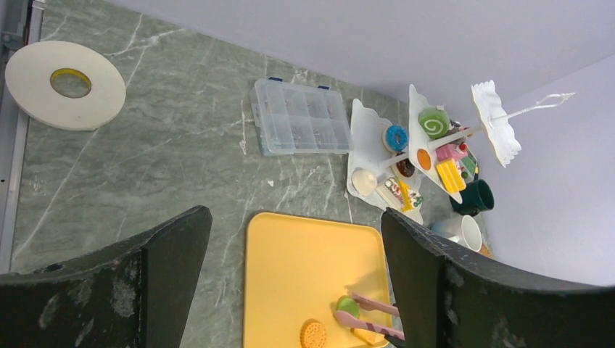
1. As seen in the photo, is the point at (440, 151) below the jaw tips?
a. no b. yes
a. no
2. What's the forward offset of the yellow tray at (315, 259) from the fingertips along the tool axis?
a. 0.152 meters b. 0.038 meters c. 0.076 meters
a. 0.152 meters
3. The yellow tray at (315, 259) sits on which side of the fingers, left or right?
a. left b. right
b. right
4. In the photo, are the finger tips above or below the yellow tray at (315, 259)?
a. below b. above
b. above
